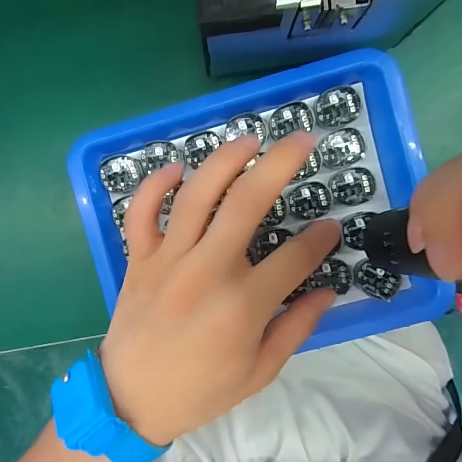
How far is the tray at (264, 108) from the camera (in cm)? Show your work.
Edges: (88, 246), (425, 161)
True size ~ 22.7 cm
Apparent size = sqrt((425 - 88)**2 + (246 - 161)**2) = 348 px
Focal length ~ 350 px
Depth = focal length * true size / apparent size = 350 * 22.7 / 348 = 22.8 cm
